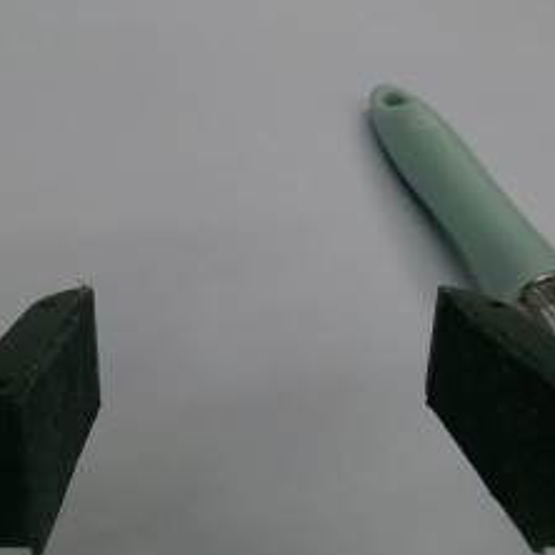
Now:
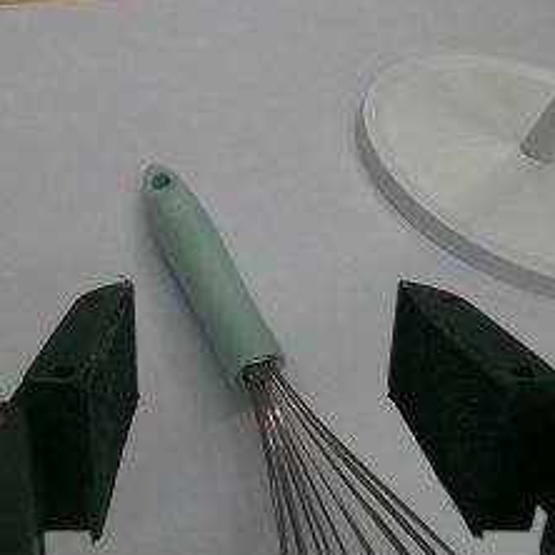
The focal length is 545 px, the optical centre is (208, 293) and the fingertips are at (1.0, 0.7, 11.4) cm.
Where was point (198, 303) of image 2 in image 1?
[455, 218]
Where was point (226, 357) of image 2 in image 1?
[494, 275]
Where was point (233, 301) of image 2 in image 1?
[503, 216]
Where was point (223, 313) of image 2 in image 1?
[492, 227]
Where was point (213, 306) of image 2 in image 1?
[477, 220]
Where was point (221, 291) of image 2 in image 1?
[487, 205]
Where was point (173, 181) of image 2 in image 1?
[409, 100]
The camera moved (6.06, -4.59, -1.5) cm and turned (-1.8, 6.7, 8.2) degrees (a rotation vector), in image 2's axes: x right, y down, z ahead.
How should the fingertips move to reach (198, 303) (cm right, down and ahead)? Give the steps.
Match in image 1: (455, 218)
Lens distortion: small
With the camera's turn undone = (455, 218) rotated by (1.8, -6.7, -8.2) degrees = (369, 175)
Shift in x = 369 - 198 = 171 px
Pixels from centre = 369 - 208 = 161 px
Depth = (focal length * move right - pixels from centre * move ahead) / shift = (545 * 6.06 - 161 * (-1.5)) / 171 = (3302.7 - (-241.5)) / 171 = 3544.2 / 171 = 20.7 cm
Right of the camera = (x - centre x) * depth / focal length = (198 - 208) * 20.7 / 545 = -0.4 cm
Down from the camera = (y - centre y) * depth / focal length = (303 - 293) * 20.7 / 545 = 0.4 cm
Offset = (right, down, depth) - fingertips = (-0.4, 0.4, 20.7) - (1.0, 0.7, 11.4) = (-1.4, -0.3, 9.3) cm
Would the fingertips close on that exact spot? no
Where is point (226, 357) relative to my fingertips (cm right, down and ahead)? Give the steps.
Match in image 1: (494, 275)
Lens distortion: small
With the camera's turn undone = (494, 275) rotated by (1.8, -6.7, -8.2) degrees = (412, 225)
Shift in x = 412 - 226 = 186 px
Pixels from centre = 412 - 208 = 204 px
Depth = (focal length * move right - pixels from centre * move ahead) / shift = (545 * 6.06 - 204 * (-1.5)) / 186 = (3302.7 - (-306)) / 186 = 3608.7 / 186 = 19.4 cm
Right of the camera = (x - centre x) * depth / focal length = (226 - 208) * 19.4 / 545 = 0.6 cm
Down from the camera = (y - centre y) * depth / focal length = (357 - 293) * 19.4 / 545 = 2.3 cm
Offset = (right, down, depth) - fingertips = (0.6, 2.3, 19.4) - (1.0, 0.7, 11.4) = (-0.4, 1.6, 8.0) cm
Would the fingertips close on that exact spot? no
